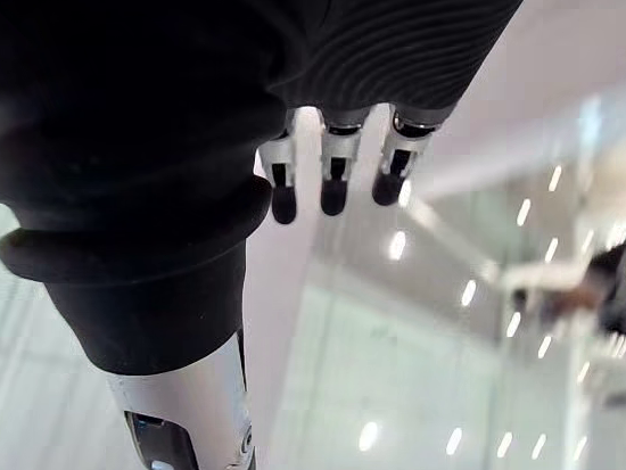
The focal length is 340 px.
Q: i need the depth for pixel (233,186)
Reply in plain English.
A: Pixel (233,186) sits about 2.6in away.
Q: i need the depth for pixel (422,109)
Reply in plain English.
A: Pixel (422,109) sits about 3.8in away.
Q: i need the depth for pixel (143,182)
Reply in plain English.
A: Pixel (143,182) sits about 1.9in away.
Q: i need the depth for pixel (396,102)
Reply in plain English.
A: Pixel (396,102) sits about 3.6in away.
